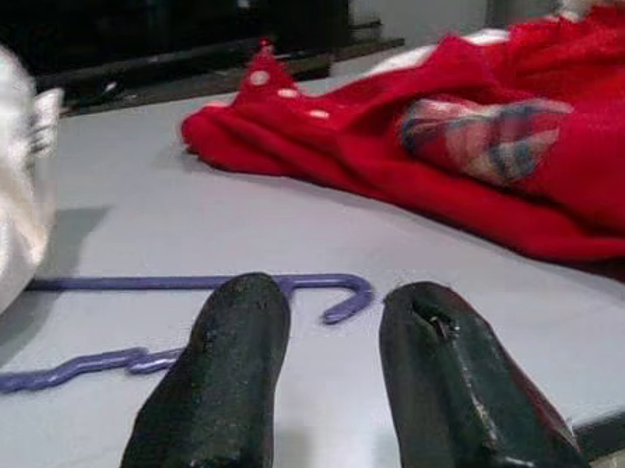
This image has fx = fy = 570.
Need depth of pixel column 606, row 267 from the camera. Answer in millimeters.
247 mm
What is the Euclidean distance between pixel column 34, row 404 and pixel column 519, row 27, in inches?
22.7 in
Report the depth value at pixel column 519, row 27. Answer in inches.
23.6 in
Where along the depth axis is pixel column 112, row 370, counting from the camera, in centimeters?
20.1 cm
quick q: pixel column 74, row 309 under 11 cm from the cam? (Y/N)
N
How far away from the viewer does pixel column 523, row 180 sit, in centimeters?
26.9 cm
